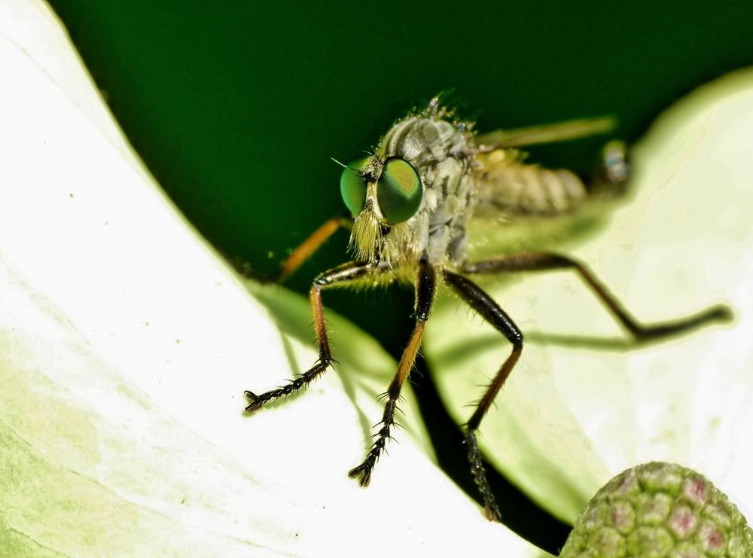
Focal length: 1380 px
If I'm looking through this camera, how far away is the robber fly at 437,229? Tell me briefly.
Seen from the camera, the robber fly at 437,229 lies at a depth of 3.3cm.

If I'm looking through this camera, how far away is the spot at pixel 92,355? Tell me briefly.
Seen from the camera, the spot at pixel 92,355 lies at a depth of 2.4cm.

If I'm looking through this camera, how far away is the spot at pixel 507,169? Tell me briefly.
Seen from the camera, the spot at pixel 507,169 lies at a depth of 3.6cm.

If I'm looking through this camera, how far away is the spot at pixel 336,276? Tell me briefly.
Seen from the camera, the spot at pixel 336,276 lies at a depth of 3.1cm.

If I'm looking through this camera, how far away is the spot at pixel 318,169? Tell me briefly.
Seen from the camera, the spot at pixel 318,169 lies at a depth of 3.3cm.

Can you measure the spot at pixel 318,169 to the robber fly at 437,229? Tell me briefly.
The distance separating the spot at pixel 318,169 and the robber fly at 437,229 is roughly 0.3cm.

